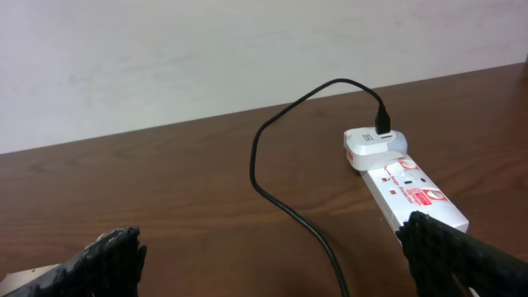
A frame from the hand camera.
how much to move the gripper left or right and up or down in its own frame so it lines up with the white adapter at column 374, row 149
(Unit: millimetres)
137mm right and 66mm down
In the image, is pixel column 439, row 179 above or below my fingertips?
above
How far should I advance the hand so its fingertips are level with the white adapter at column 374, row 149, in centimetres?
~22cm
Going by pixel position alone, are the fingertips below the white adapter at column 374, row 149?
yes
